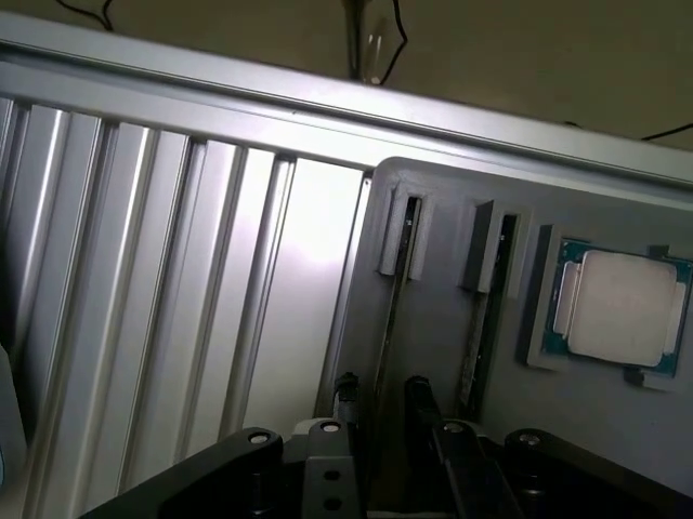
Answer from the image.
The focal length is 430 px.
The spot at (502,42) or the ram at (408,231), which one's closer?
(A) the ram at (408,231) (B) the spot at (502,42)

A

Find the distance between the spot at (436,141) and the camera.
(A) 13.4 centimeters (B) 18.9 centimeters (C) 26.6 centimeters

B

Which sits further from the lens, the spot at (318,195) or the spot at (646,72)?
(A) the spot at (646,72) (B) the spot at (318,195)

A

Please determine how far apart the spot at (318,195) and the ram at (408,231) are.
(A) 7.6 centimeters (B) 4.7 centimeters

B

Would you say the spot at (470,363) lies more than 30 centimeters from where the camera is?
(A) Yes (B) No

B

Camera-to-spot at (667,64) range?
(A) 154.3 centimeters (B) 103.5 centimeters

B

